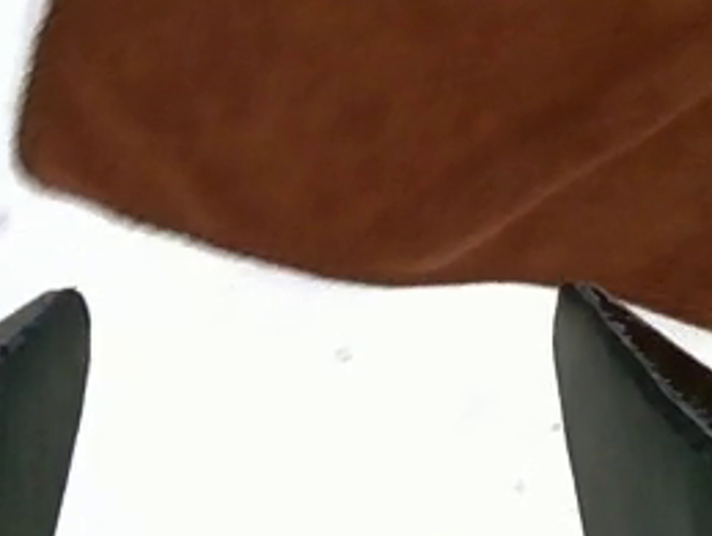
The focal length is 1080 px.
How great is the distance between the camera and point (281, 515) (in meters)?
0.305

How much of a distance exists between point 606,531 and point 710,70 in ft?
0.531

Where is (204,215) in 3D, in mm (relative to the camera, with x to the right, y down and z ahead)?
(-37, -13, 263)

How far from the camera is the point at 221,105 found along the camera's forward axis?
250mm

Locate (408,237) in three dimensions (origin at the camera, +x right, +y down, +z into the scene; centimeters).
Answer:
(1.3, -0.8, 27.0)

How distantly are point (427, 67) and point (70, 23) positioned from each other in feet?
0.271

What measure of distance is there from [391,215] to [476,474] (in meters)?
0.084

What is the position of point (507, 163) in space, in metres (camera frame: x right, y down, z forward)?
(0.037, -0.026, 0.263)

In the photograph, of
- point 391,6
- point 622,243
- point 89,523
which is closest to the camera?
point 391,6

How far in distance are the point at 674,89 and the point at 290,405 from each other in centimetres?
12.8

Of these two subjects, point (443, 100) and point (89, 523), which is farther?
point (89, 523)

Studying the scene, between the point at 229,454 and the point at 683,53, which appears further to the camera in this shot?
the point at 229,454

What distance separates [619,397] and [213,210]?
0.163 metres

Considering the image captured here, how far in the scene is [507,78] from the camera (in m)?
0.252

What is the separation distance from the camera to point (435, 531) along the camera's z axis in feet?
1.031

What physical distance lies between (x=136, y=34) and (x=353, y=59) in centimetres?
5.0

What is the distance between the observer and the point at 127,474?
0.963 feet

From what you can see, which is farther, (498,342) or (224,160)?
(498,342)

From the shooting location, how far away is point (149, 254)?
0.266m

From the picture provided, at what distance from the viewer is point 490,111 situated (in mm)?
256

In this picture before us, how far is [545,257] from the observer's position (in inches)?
10.86

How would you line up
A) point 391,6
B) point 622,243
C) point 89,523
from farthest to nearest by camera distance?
point 89,523
point 622,243
point 391,6

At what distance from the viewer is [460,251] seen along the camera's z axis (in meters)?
0.274
